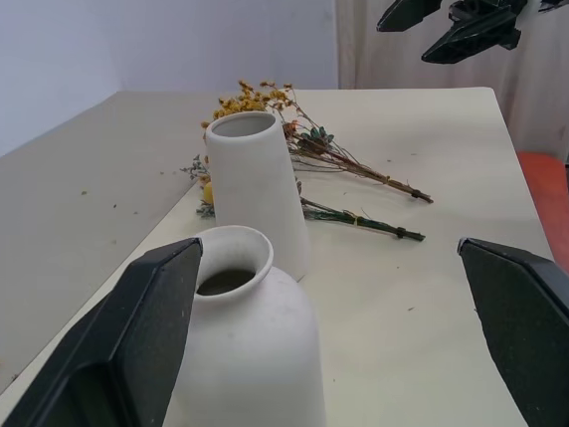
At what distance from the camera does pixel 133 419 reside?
0.211 feet

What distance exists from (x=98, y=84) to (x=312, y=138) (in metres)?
0.618

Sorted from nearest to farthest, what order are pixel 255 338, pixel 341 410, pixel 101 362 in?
pixel 101 362 → pixel 255 338 → pixel 341 410

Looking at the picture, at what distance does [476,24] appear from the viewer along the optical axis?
295 mm

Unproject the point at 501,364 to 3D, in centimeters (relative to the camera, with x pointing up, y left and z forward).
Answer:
(-3.3, -4.7, 8.3)

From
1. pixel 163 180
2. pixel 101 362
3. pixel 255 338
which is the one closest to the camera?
pixel 101 362

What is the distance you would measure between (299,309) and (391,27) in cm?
26.0

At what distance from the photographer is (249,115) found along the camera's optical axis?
11.52 inches

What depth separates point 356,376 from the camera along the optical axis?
0.261 meters

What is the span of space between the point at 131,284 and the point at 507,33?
33.8 centimetres

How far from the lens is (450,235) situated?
369mm

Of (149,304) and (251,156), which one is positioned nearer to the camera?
(149,304)

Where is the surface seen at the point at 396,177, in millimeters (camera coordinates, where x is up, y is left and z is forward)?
(43, -133, 465)

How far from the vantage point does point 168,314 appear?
7.8 cm

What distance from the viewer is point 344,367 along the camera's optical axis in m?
0.267

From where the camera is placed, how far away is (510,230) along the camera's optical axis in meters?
0.365

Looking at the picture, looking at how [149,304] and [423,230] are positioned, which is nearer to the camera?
[149,304]

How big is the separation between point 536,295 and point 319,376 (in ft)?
0.492

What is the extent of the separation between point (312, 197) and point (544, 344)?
1.255 ft

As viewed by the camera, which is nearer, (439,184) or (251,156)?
(251,156)

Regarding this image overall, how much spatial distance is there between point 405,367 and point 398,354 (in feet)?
0.037

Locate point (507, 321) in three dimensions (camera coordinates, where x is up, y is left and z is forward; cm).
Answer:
(-2.3, -4.7, 8.1)

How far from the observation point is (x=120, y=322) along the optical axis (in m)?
0.064
